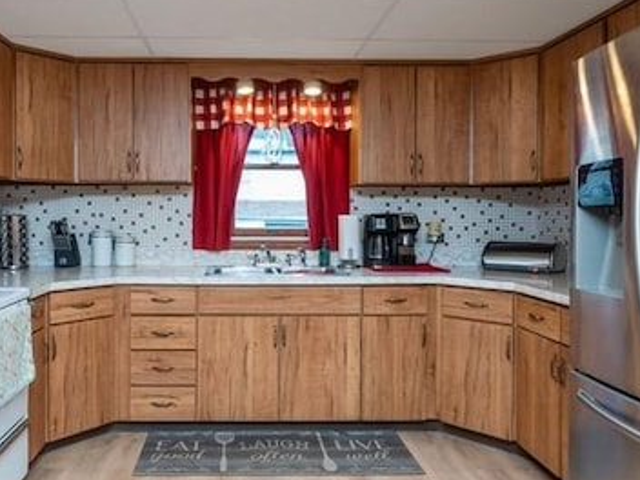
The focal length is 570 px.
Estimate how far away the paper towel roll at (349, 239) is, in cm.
350.6
